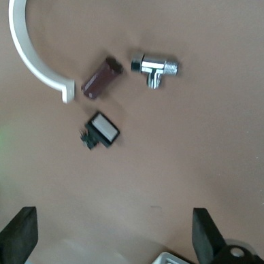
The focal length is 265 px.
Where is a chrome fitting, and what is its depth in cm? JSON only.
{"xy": [156, 69], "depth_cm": 32.6}
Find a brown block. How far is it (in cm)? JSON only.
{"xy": [101, 77], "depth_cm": 34.6}
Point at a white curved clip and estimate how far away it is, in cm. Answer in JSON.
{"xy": [19, 27], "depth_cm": 36.5}
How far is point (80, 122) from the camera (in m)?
0.43
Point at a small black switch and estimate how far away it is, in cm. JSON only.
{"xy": [102, 130], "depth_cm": 39.2}
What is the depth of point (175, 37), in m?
0.32
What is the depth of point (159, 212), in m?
0.48
